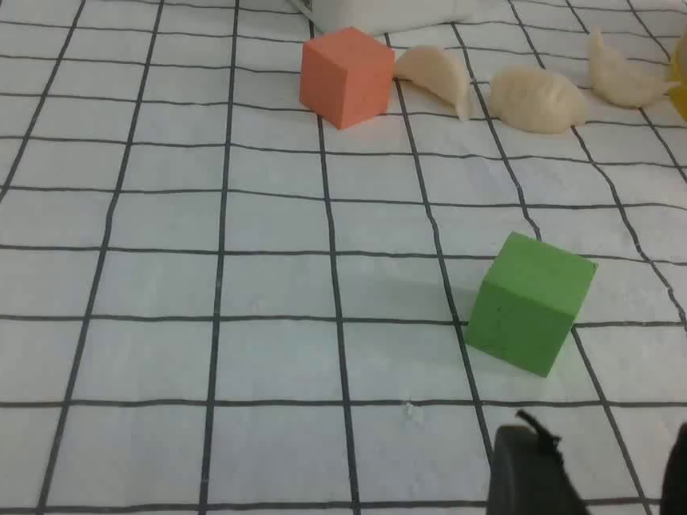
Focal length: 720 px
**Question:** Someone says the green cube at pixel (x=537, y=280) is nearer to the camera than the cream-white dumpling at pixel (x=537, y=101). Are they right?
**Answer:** yes

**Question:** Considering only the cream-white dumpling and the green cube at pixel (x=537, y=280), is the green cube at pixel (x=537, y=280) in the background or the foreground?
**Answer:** the foreground

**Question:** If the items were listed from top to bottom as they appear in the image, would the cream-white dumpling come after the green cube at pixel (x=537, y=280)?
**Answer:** no

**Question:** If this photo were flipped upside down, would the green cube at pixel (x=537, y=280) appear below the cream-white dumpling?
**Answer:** no

